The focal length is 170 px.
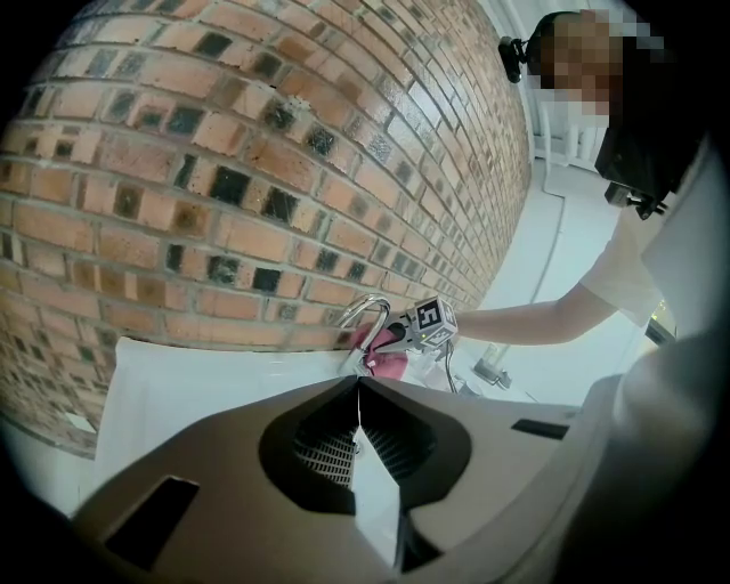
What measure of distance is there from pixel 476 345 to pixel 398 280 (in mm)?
1284

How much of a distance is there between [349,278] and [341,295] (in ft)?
0.144

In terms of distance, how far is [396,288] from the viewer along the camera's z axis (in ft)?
1.624

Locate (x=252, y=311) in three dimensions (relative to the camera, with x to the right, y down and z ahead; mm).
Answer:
(-199, 41, 283)

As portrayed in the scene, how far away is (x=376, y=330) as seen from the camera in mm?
400

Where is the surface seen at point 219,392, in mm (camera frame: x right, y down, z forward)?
(-260, 190, 233)

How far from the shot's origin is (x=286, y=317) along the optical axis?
13.06 inches

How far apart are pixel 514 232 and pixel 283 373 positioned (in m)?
1.860

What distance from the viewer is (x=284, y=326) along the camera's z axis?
0.339 meters

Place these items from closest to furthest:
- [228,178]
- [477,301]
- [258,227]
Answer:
[228,178] → [258,227] → [477,301]

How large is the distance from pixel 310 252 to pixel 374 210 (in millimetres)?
155

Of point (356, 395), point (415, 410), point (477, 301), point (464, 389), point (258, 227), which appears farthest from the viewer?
point (477, 301)

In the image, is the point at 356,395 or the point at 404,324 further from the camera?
the point at 404,324

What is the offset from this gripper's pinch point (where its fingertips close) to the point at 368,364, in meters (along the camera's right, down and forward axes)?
(0.011, 0.136, 0.304)

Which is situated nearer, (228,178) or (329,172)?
(228,178)

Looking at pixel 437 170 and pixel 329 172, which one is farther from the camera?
pixel 437 170

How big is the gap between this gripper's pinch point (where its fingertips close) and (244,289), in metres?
0.258

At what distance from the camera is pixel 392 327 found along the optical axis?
1.361 ft

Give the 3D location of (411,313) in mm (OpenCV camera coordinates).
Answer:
(111, 53, 374)

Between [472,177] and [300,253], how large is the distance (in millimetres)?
619

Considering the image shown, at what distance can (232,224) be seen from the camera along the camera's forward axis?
20.5cm

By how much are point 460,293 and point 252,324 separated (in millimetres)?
944

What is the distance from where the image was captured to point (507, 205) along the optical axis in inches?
31.45

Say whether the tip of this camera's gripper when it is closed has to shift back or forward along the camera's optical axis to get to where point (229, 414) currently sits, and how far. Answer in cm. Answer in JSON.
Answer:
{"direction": "back", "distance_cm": 5.7}

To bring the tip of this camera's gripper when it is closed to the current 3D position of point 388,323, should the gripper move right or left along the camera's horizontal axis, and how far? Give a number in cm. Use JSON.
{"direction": "right", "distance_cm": 6.0}

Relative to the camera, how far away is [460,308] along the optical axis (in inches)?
39.47

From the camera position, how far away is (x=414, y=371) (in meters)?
0.644
